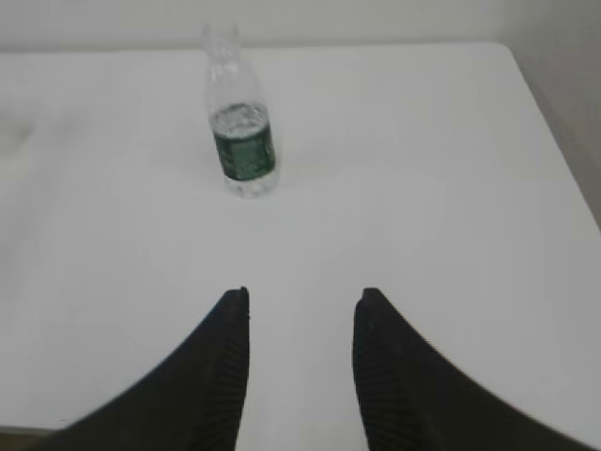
After going 6 inches forward, am I still short of the green label seen at (247, 157)?

Yep

Lateral shift needed to align the end effector with the green label seen at (247, 157)?

Left by 1.7 inches

How far are the pincers' tips from the bottle seen at (238, 117)?

13.5 inches

